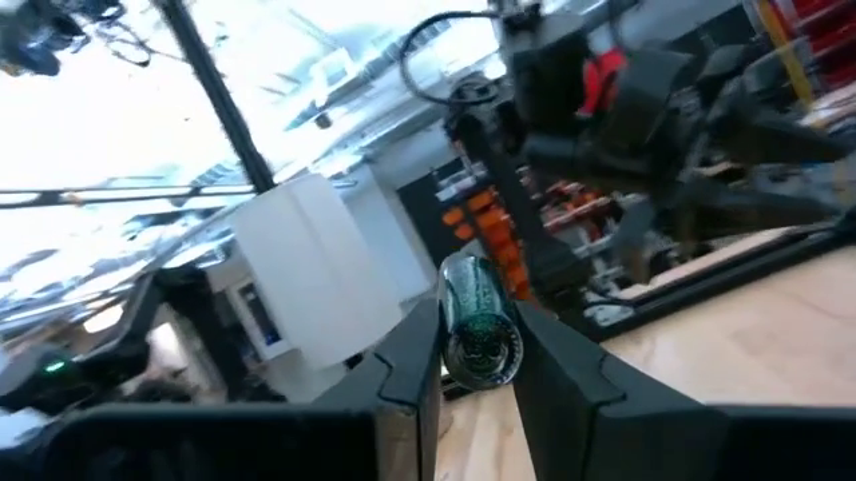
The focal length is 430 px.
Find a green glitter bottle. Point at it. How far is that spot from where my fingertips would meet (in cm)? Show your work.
Where the fingertips would meet: pixel (471, 317), depth ~ 10.9 cm
Green glitter bottle: pixel (478, 318), depth ~ 9.0 cm
Forward = object depth - fingertip depth = 9.0 - 10.9 = -1.9 cm
Right of the fingertips ~ -0.1 cm
Down from the fingertips ~ -0.3 cm
Total distance = sqrt(forward**2 + right**2 + down**2) = sqrt((-1.9)**2 + (-0.1)**2 + (-0.3)**2) = 1.9 cm
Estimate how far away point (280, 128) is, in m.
4.415
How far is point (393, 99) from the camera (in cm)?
467.0
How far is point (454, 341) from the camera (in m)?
0.089
